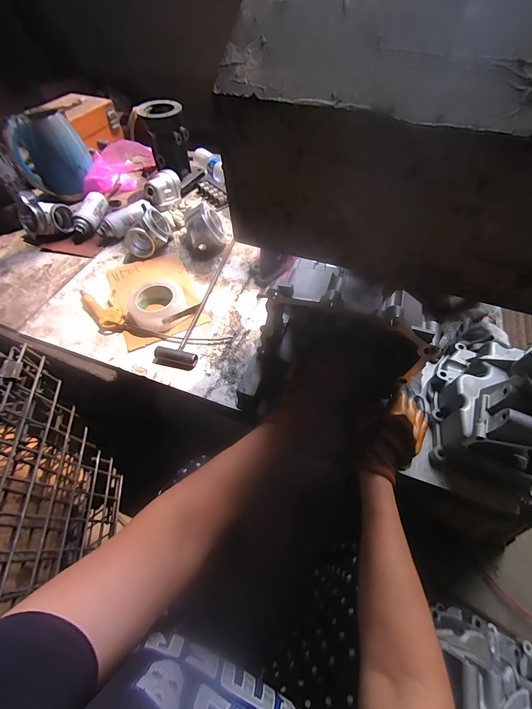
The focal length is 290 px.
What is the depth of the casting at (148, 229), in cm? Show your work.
Endpoints: (160, 212), (134, 257)
True span ≈ 13.7 cm
Span in pixels = √((160 − 134)² + (257 − 212)²) = 52 px
Distance from the camera = focal length × true span / span in pixels = 290 × 13.7 / 52 = 76.4 cm
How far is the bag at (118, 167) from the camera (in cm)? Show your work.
Endpoints: (91, 165), (154, 165)
True span ≈ 21.5 cm
Span in pixels = 154 − 91 = 63 px
Distance from the camera = focal length × true span / span in pixels = 290 × 21.5 / 63 = 99.0 cm
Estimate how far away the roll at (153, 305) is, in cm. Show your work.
Endpoints: (127, 305), (187, 305)
True span ≈ 13.3 cm
Span in pixels = 187 − 127 = 60 px
Distance from the camera = focal length × true span / span in pixels = 290 × 13.3 / 60 = 64.3 cm
